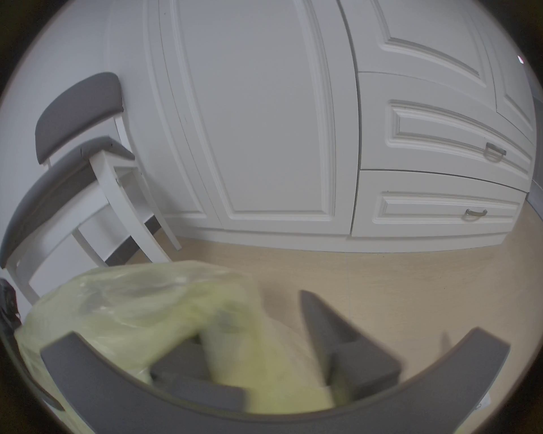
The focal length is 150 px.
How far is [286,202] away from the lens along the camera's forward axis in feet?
1.193

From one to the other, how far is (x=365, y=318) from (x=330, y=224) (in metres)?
0.244

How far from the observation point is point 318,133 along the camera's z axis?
0.811 ft

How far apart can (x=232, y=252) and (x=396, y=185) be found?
0.528 metres

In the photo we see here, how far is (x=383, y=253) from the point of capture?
1.248 ft

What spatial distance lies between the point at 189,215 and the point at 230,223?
0.183m

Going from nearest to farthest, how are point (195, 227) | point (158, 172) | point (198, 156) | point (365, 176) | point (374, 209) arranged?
point (365, 176), point (374, 209), point (198, 156), point (158, 172), point (195, 227)

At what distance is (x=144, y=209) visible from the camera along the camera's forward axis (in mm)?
685

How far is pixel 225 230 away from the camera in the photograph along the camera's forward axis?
51.5 centimetres

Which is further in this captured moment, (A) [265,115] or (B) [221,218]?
(B) [221,218]

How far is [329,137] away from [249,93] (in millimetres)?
180

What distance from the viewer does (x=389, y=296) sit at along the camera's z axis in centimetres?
27.6

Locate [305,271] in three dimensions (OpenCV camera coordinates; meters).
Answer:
(0.097, 0.156, 0.403)

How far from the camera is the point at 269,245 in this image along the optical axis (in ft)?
1.635

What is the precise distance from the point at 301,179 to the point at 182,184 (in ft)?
1.216

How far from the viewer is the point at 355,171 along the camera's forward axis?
26.8cm

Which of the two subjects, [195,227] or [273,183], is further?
[195,227]

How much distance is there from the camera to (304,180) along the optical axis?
315mm

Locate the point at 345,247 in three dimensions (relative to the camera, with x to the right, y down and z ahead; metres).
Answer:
(0.222, 0.091, 0.409)

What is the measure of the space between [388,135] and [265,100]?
0.239 meters

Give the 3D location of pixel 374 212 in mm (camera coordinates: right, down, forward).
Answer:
(243, -13, 305)

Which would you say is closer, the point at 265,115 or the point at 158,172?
the point at 265,115

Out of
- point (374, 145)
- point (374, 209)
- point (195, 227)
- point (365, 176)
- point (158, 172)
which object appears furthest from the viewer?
point (195, 227)
